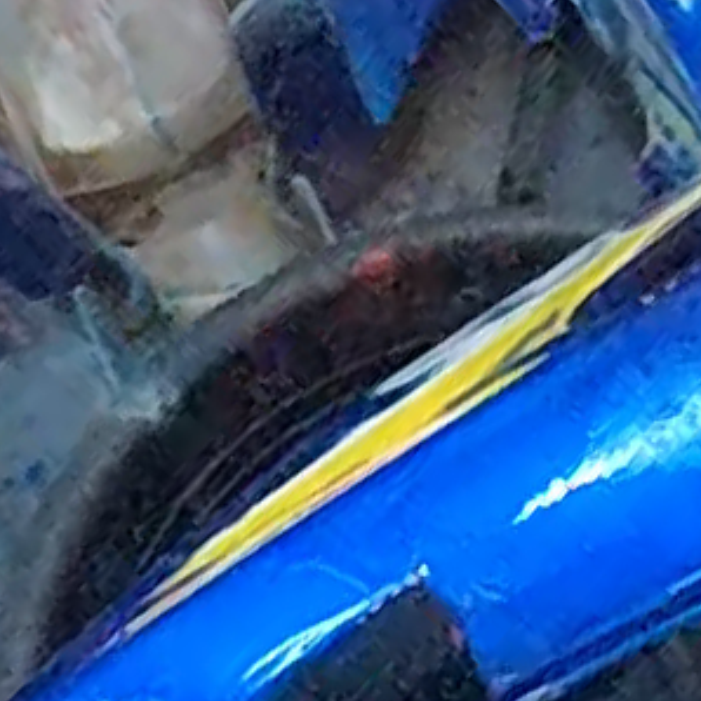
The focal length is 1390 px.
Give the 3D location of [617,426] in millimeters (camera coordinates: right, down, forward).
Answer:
(69, 20, 357)

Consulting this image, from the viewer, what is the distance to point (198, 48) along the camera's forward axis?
2.447 feet

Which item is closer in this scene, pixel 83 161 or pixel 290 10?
pixel 290 10

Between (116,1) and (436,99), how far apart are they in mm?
195

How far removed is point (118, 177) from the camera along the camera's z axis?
731 mm

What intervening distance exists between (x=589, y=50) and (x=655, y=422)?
407 millimetres

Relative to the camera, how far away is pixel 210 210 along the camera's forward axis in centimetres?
73.6

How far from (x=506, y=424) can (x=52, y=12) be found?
0.472 meters

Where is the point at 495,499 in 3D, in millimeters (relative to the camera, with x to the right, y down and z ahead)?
(38, 39, 363)

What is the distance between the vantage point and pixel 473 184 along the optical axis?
77.8 cm

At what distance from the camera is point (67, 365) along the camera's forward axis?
73.5cm

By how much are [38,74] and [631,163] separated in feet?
1.036

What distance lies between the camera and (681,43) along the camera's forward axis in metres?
0.673

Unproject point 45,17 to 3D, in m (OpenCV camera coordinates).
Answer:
(-0.163, -0.179, 0.743)

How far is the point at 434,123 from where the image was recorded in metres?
0.818

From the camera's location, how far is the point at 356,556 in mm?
369

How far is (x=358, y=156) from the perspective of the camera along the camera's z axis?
2.172 ft

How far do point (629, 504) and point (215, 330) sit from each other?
16.6 cm

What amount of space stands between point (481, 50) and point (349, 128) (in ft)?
0.545
